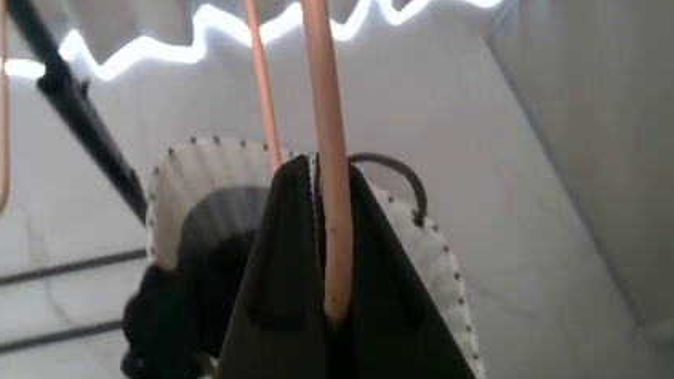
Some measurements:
- If I'm looking through this camera, how far away is the spot at pixel (29, 109)?
- 1175 mm.
- What's the camera's distance to the spot at pixel (535, 31)?
- 1276 mm.
- Can you tell how far the spot at pixel (141, 152) is from the camera?
- 1182 mm.
- What depth would a depth sensor at the camera report for the spot at pixel (31, 178)?
- 1126 mm.
- How long would a straight line from the spot at pixel (610, 43) to the spot at pixel (141, 152) be?
- 1017 mm.
- Compute the depth of the spot at pixel (610, 43) in camera coordinates.
- 1093 mm.
